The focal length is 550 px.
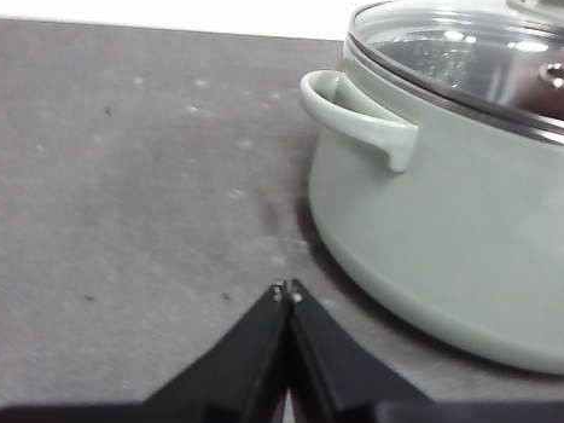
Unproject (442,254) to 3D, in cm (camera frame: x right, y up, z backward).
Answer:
(7.5, -2.0, -25.8)

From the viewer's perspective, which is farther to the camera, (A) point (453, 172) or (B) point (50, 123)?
(B) point (50, 123)

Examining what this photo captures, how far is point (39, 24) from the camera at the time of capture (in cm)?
67.3

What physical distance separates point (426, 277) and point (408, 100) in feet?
0.281

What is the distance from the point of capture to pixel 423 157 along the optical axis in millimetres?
248

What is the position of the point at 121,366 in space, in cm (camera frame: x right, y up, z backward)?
(-7.5, -7.2, -26.1)

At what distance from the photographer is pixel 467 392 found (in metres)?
0.277

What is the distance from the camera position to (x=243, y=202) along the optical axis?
1.294ft

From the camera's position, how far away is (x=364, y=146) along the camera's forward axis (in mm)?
269

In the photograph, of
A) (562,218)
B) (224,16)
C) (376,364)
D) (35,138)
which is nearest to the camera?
(376,364)

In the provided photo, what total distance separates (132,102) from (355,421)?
1.617 feet

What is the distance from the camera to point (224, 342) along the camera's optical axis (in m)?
0.100

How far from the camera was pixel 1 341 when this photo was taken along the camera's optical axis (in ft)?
0.865

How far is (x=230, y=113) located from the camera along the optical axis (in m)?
0.525

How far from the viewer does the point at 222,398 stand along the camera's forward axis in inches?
3.20

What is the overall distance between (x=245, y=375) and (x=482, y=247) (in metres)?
0.184

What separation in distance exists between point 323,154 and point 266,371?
23.8cm

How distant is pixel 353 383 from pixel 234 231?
0.283m

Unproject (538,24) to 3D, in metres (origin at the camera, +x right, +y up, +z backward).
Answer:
(0.137, 0.100, -0.289)

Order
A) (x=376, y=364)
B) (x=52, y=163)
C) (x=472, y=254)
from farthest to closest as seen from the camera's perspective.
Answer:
(x=52, y=163) > (x=472, y=254) > (x=376, y=364)

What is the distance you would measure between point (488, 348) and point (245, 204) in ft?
0.623

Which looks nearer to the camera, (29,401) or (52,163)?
(29,401)

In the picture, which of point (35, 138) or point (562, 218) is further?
point (35, 138)
